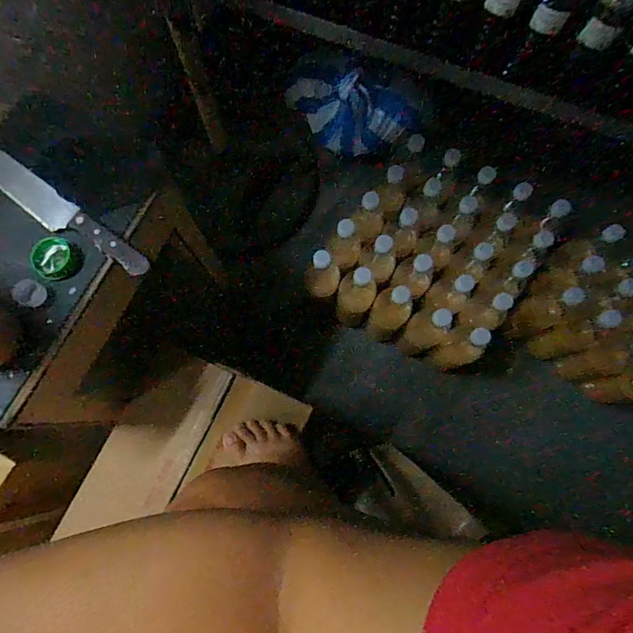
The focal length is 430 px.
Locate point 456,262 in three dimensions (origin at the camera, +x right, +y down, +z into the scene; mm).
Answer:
(288, -112, 873)

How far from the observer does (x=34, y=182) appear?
1.790ft

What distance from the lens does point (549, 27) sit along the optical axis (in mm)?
677

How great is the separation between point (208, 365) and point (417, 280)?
442mm

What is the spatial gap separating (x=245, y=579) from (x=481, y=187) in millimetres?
835

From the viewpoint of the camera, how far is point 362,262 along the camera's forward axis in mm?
871

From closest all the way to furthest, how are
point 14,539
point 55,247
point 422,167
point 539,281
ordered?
1. point 55,247
2. point 14,539
3. point 422,167
4. point 539,281

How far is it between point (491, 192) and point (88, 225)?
0.725 metres

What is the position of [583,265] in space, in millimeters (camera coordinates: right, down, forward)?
(504, -96, 807)

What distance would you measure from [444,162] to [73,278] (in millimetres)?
727

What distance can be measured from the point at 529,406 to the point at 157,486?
0.648 meters

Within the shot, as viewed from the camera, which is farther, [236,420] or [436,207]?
[436,207]

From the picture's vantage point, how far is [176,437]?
69.2 centimetres

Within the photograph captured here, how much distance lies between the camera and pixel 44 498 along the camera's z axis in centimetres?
64.6

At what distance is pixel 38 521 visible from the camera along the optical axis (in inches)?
25.05

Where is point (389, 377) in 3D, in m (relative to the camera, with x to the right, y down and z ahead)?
(0.165, 0.137, 0.962)

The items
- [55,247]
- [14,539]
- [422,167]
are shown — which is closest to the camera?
[55,247]

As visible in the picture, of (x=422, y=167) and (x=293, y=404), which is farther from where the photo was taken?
(x=422, y=167)

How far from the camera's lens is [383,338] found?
0.944 metres

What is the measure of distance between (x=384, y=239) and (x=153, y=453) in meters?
0.541

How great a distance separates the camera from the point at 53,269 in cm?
51.7

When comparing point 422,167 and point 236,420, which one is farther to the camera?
point 422,167

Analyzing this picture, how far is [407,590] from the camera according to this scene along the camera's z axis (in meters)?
0.212
